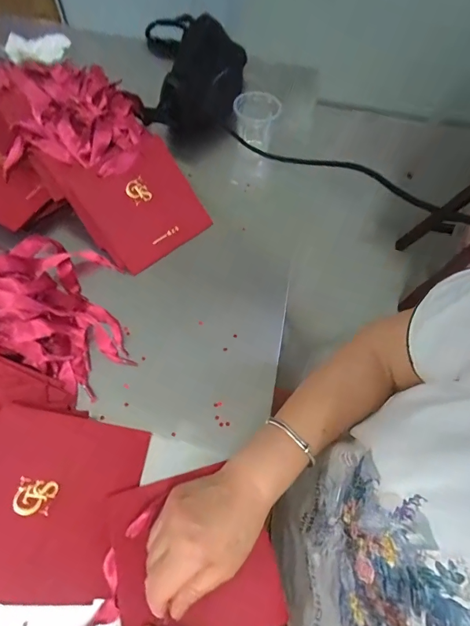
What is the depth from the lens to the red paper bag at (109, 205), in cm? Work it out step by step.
Edges: (58, 161), (133, 275)
True size across the view ≈ 18.5 cm
Size in pixels = sqrt((133 - 58)^2 + (275 - 161)^2) = 136 px
Focal length ≈ 350 px
Depth = focal length * true size / size in pixels = 350 * 18.5 / 136 = 47.6 cm
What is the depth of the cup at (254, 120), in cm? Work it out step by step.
Edges: (261, 91), (262, 150)
True size across the view ≈ 9.3 cm
Size in pixels = sqrt((262 - 261)^2 + (150 - 91)^2) = 59 px
Depth = focal length * true size / size in pixels = 350 * 9.3 / 59 = 55.2 cm
